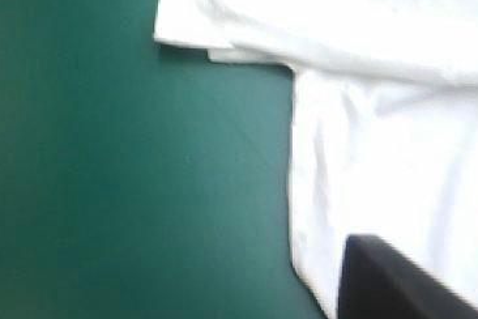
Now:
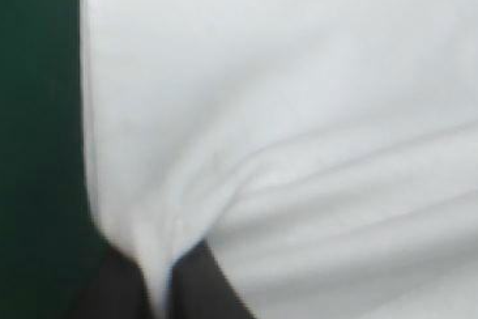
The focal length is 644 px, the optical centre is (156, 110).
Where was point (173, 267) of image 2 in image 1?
on the gripper
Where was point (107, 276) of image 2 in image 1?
on the gripper
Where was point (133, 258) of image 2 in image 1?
on the gripper
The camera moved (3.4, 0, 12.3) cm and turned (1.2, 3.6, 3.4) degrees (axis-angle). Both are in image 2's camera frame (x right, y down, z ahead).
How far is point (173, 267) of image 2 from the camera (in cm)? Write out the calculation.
In image 1: it moves with the camera, so can't triangulate
Depth ≈ 10.3 cm
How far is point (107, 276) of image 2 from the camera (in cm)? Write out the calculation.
In image 1: it moves with the camera, so can't triangulate
Depth ≈ 9.8 cm
